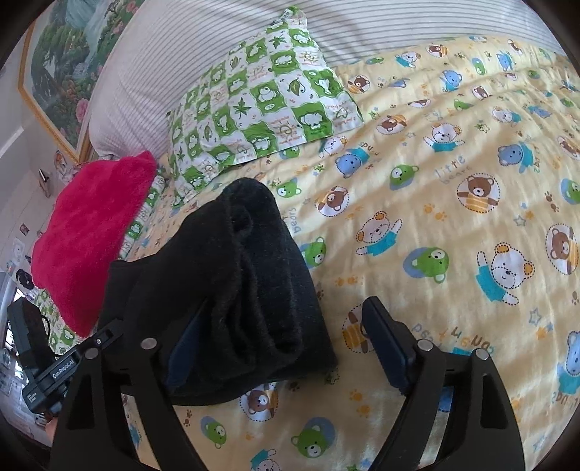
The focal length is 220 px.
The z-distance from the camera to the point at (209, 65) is 292 mm.
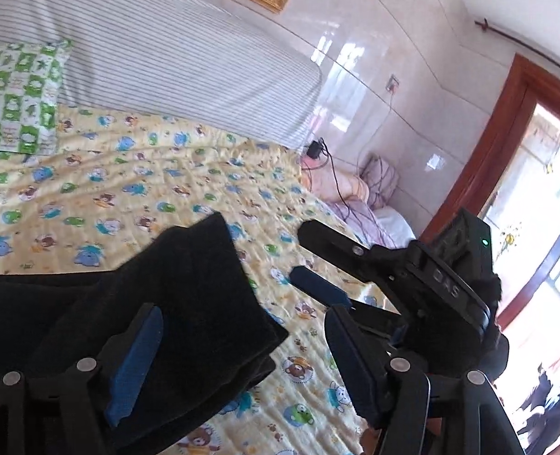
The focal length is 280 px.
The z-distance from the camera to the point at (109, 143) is 424 mm.
